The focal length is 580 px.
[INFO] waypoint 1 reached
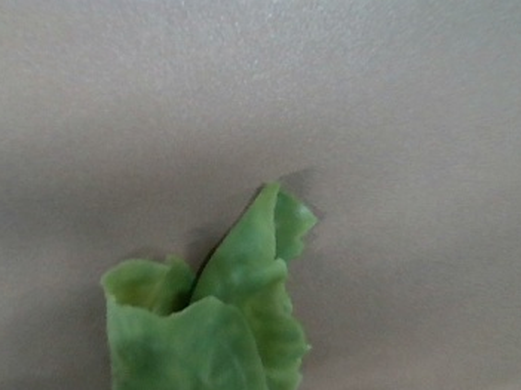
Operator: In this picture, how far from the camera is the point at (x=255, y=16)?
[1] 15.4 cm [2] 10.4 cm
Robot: 1
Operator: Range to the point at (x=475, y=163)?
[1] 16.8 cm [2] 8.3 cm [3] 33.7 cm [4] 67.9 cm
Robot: 1
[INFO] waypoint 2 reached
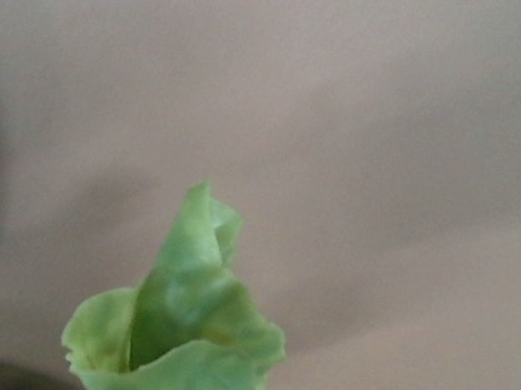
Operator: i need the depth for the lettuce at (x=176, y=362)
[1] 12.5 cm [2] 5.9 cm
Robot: 1
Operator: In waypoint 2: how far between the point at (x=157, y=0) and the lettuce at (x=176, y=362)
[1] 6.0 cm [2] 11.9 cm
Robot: 2
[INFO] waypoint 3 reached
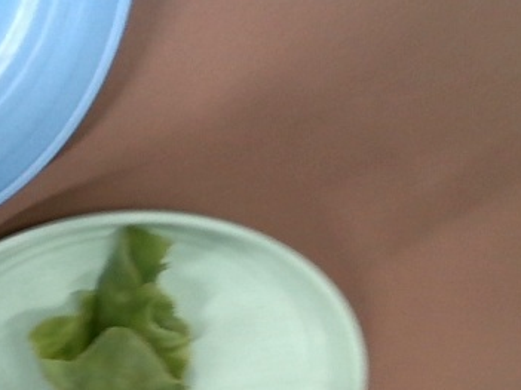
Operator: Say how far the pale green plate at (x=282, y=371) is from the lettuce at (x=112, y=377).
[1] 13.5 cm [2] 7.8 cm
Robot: 2
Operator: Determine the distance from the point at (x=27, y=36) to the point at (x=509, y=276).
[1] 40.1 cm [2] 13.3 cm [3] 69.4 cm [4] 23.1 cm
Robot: 4
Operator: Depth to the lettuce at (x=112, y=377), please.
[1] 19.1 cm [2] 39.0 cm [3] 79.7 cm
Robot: 1
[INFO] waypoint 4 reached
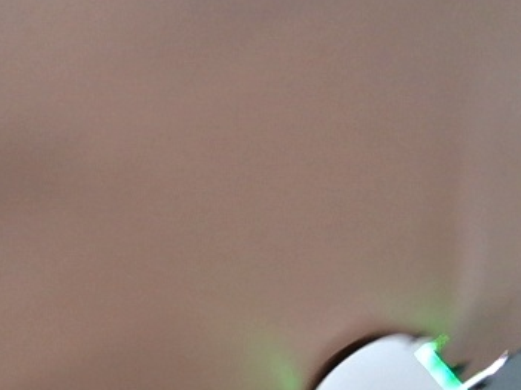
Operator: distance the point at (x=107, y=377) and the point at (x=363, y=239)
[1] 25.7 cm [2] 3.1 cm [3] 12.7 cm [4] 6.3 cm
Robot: 1
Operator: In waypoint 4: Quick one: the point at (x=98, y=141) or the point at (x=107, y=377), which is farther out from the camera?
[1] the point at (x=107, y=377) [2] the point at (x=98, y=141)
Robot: 1
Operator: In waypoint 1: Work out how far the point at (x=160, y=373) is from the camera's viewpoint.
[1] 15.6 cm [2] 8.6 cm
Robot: 1
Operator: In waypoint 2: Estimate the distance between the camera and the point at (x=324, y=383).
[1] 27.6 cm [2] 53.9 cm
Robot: 1
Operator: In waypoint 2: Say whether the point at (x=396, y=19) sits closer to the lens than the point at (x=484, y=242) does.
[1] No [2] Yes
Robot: 2
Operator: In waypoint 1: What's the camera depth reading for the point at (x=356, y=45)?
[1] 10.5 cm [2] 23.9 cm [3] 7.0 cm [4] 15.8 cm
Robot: 4
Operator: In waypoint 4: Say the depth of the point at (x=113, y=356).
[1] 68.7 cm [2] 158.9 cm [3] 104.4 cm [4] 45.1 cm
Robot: 4
